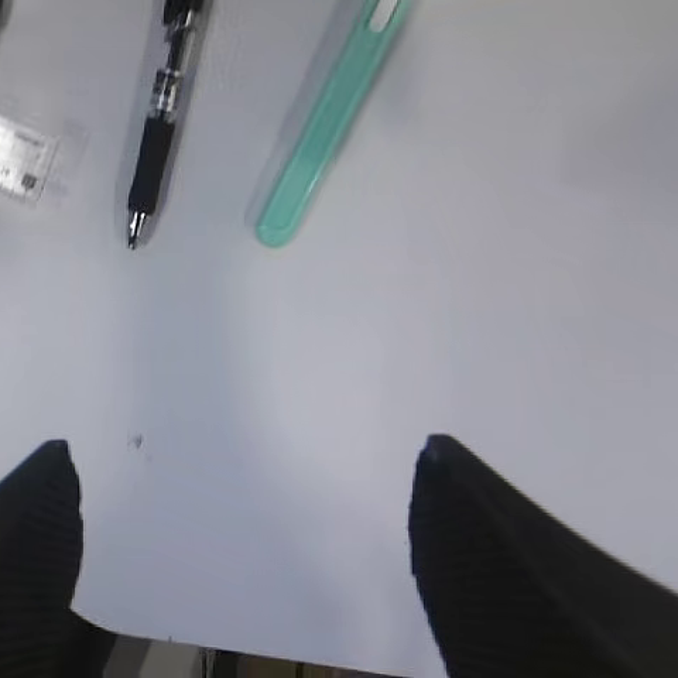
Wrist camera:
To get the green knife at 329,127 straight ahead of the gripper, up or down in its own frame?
up
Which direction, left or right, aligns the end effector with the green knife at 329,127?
right
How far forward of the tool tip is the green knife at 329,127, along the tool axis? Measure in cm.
17.5
